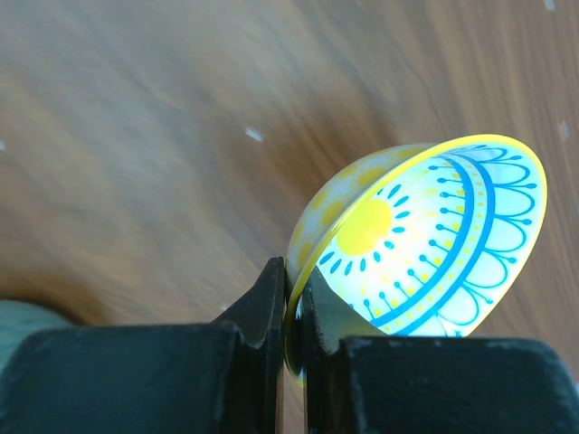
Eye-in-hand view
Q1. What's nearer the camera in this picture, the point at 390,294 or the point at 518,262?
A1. point at 518,262

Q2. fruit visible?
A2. No.

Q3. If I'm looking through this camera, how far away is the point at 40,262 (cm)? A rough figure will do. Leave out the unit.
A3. 22

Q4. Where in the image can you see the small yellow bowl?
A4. 425,235

